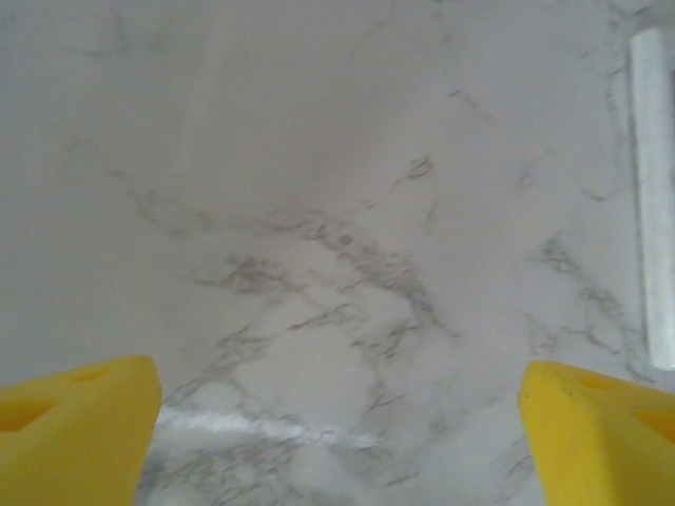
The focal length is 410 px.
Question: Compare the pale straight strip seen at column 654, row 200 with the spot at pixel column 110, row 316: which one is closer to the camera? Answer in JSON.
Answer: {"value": "spot at pixel column 110, row 316"}

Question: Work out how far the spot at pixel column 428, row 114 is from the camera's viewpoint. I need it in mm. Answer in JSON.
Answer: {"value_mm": 174}

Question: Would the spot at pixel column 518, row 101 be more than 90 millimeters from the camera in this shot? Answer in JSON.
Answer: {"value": true}

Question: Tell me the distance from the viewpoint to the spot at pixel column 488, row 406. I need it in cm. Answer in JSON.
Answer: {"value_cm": 20.2}

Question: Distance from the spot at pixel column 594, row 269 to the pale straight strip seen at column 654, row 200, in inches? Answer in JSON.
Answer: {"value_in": 1.7}

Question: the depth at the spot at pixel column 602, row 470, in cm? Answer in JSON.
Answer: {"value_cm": 6.7}

